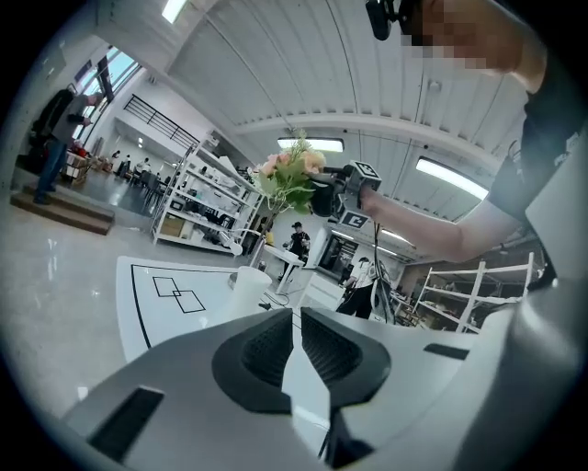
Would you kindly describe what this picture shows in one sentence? In a bright, workshop-like room with shelves and several people, a person in a dark short-sleeved top holds a device near some flowers above a white table, seen past a dark gripper in the foreground.
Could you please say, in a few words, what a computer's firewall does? Filters network traffic to block threats.
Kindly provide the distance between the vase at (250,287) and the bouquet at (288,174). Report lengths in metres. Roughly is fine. It's about 0.2 m.
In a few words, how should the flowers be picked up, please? Gently by the stems, avoiding the petals.
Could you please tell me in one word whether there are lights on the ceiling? Yes
